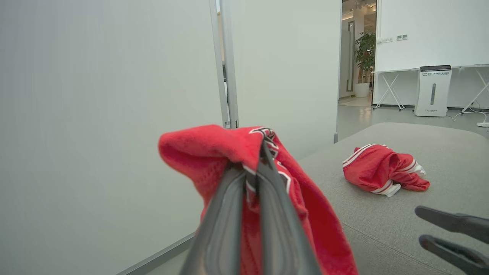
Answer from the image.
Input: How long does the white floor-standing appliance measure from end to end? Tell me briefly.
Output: around 2.1 ft
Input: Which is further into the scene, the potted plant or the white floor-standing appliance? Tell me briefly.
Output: the potted plant
